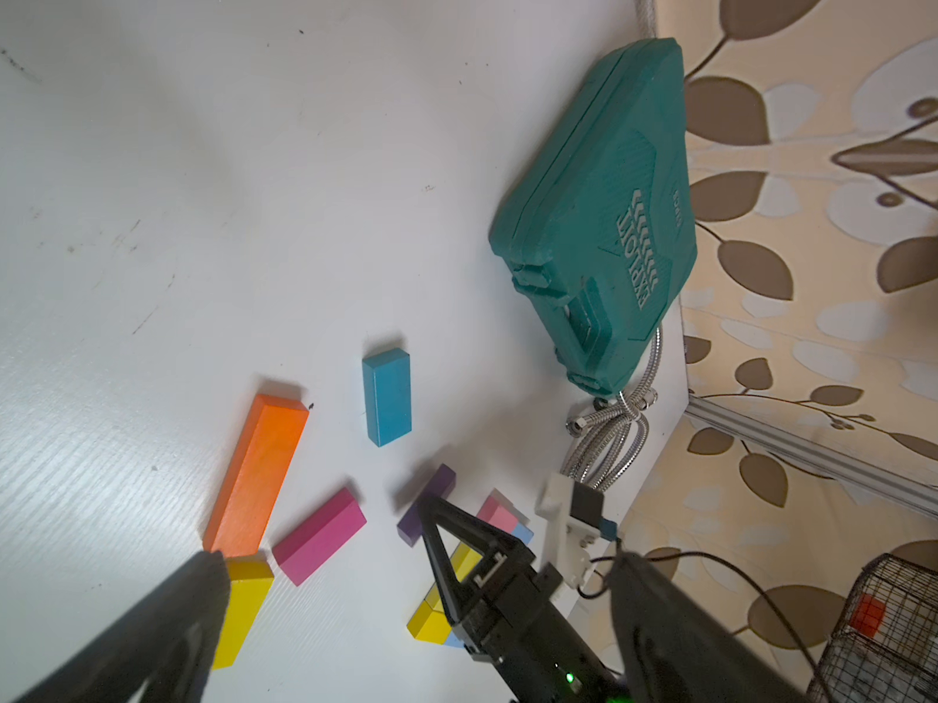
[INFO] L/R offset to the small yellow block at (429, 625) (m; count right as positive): +0.01
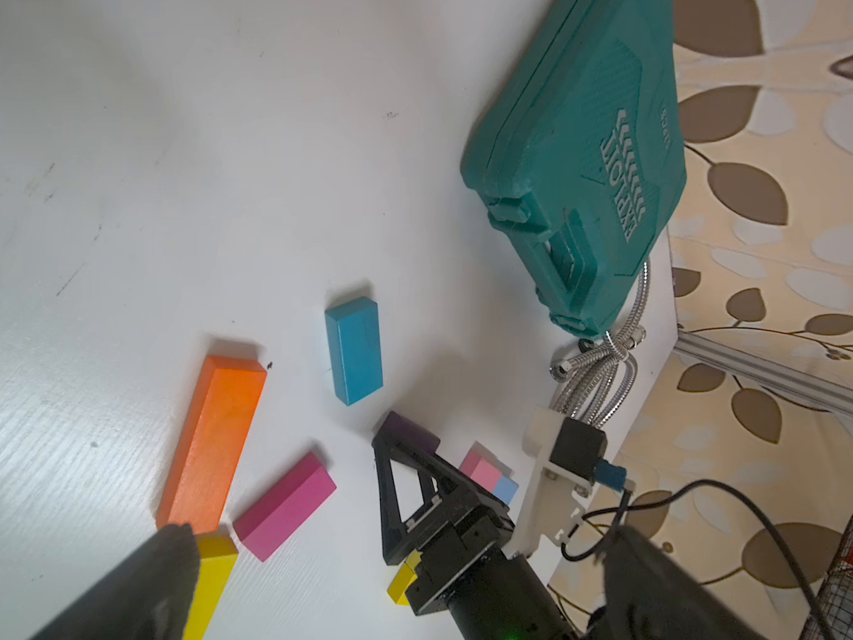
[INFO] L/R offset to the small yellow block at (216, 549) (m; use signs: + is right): -0.10
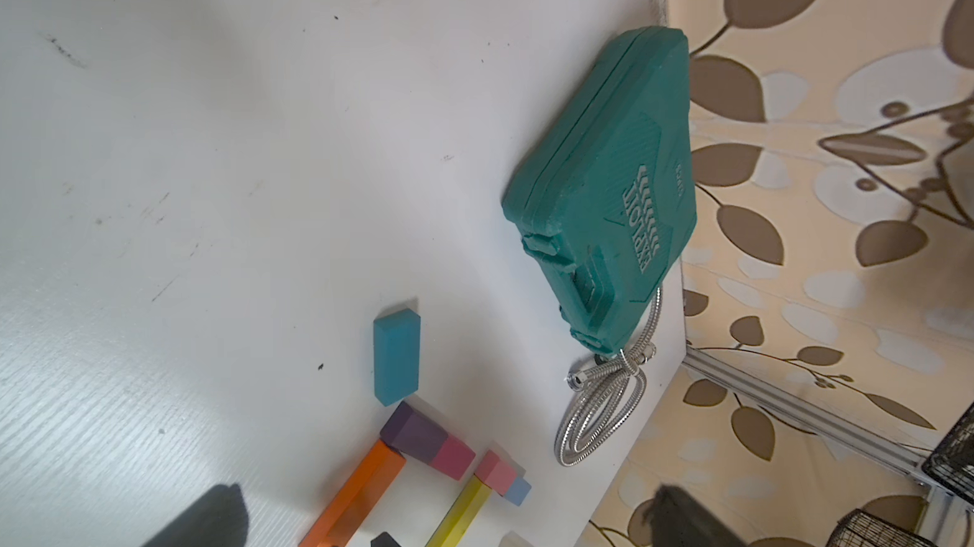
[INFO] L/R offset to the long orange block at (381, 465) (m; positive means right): -0.05
